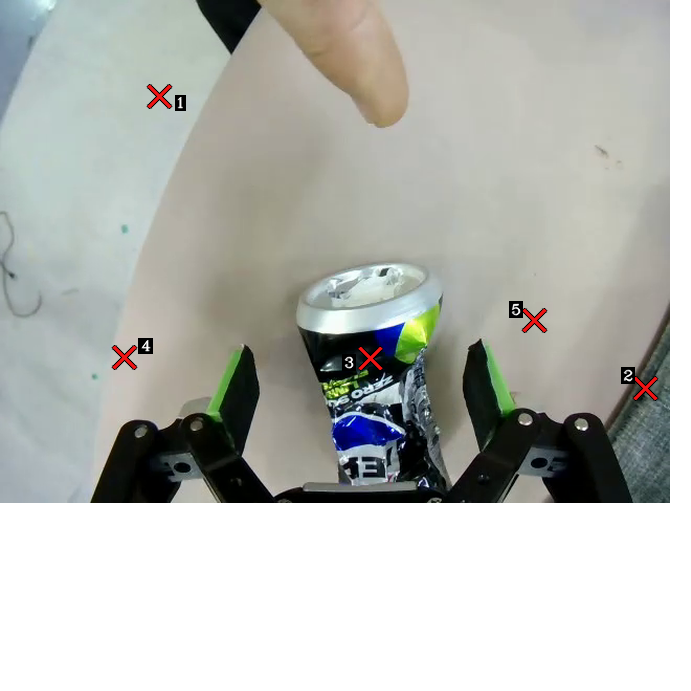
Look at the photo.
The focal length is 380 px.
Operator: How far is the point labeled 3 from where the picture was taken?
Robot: ~11.1 centimeters.
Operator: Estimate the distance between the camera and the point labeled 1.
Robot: ~93.9 centimeters.
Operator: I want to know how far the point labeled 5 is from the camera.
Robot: ~16.3 centimeters.
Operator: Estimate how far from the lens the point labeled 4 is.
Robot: ~15.5 centimeters.
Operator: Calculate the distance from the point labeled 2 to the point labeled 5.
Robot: ~10.3 centimeters.
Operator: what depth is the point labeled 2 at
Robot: ~16.5 centimeters.
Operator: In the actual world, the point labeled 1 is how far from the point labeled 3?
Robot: ~109.5 centimeters.
